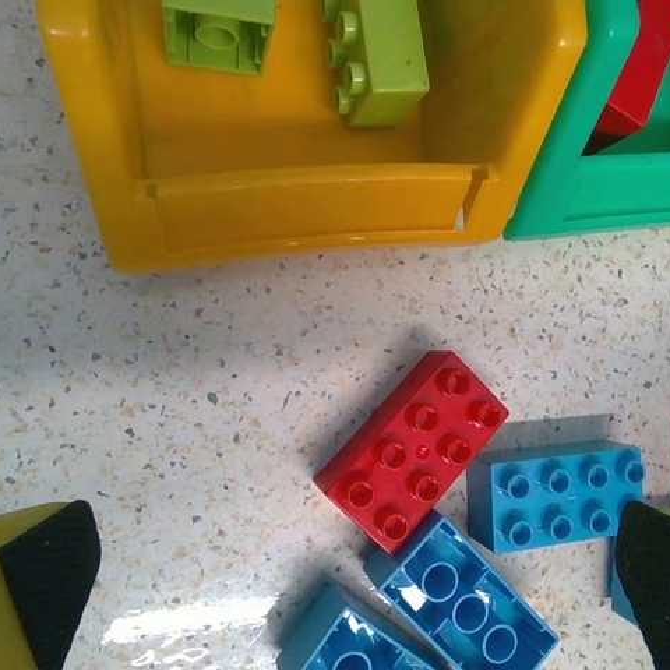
In a mirror-image copy of this picture, where would the blue lego at (543, 496) be relative to the light blue brick at (342, 634): left or right?
a. right
b. left
b
To centre the lime-holding yellow bin at (157, 152) in the shot, which way should the camera pan, right or left?
a. right
b. left
b
If I exchange the positions of the red lego at (416, 443) and the blue lego at (543, 496), which way does the red lego at (416, 443) travel in this photo, right or left?
a. left
b. right
b
Looking at a transparency of this image from its reverse side, is the lime-holding yellow bin at (157, 152) to the left or right?
a. right
b. left
a
